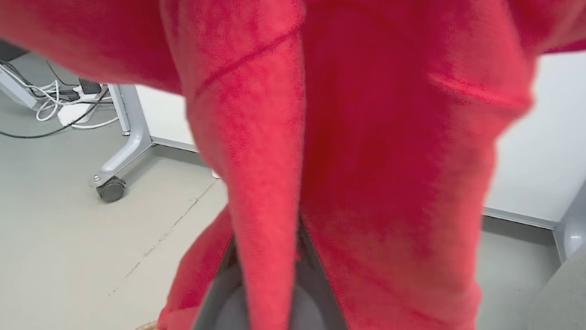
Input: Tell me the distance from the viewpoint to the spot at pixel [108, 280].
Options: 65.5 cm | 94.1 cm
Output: 65.5 cm
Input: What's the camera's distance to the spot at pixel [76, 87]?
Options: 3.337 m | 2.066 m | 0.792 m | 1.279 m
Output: 1.279 m
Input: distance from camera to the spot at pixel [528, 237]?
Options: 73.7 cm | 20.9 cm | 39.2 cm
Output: 73.7 cm
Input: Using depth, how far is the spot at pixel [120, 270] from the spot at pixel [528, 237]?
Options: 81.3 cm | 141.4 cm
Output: 81.3 cm
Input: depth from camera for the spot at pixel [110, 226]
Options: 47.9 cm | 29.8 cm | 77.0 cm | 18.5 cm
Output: 77.0 cm
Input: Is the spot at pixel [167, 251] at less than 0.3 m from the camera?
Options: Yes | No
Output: No
